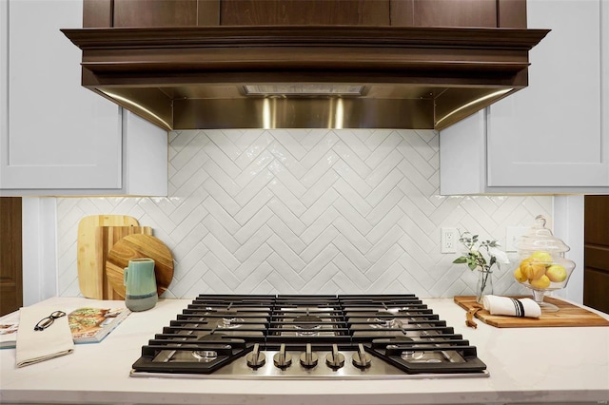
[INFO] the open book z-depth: 142 centimetres
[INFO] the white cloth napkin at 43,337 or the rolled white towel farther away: the rolled white towel
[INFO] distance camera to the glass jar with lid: 157 centimetres
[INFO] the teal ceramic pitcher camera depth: 158 centimetres
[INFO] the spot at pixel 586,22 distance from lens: 142 centimetres
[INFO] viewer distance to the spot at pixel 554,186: 144 centimetres
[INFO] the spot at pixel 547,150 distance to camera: 142 centimetres
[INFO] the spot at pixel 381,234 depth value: 176 centimetres
